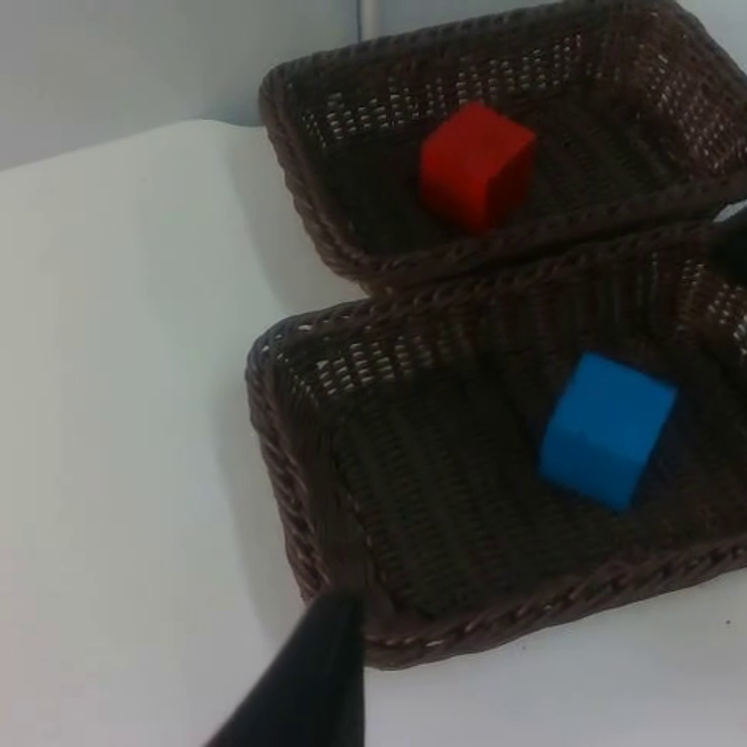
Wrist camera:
Q1. In the robot's view, is the blue cube at column 604, row 428 narrower than 10cm?
A1. Yes

Q2. Across the image, toward the blue cube at column 604, row 428, which way does the red cube at column 475, row 164 need to go? Left or right?
A2. Right

Q3. Which vertical direction in the image is the red cube at column 475, row 164 from the blue cube at column 604, row 428? Answer up or down.
A3. Up

